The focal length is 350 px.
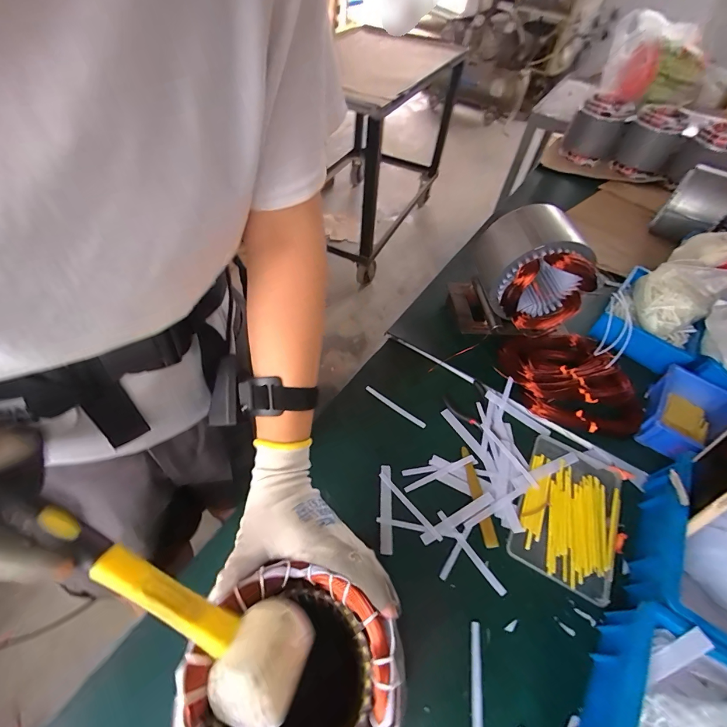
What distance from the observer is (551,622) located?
1.300 ft

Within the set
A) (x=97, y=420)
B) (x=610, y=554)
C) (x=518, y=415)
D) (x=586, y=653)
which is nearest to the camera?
(x=97, y=420)

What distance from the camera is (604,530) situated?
0.46 meters

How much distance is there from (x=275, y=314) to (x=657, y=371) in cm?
67.4

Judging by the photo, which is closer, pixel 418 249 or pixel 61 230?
pixel 61 230

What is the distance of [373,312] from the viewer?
1792 millimetres

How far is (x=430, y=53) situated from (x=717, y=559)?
2.02m

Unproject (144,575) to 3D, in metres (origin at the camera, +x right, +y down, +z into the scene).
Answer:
(-0.141, 0.136, 0.227)

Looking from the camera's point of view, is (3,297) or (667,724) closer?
(3,297)

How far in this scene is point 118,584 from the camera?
0.22m

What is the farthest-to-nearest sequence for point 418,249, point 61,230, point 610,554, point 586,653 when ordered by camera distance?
point 418,249
point 610,554
point 586,653
point 61,230

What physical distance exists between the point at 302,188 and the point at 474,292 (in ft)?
1.56

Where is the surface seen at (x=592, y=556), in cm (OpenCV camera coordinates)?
(28.3, 23.8, 43.5)

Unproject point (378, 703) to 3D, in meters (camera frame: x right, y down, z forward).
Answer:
(0.010, 0.218, 0.225)

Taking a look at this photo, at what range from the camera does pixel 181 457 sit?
1.175 ft

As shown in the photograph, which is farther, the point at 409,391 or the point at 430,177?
the point at 430,177

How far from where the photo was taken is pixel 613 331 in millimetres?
599

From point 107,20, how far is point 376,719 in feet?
1.24

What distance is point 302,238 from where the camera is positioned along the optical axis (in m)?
0.29

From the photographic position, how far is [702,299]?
1.962 ft

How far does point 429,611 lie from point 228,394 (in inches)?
12.82

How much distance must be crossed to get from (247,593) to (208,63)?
0.33 meters

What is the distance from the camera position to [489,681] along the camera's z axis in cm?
36.2
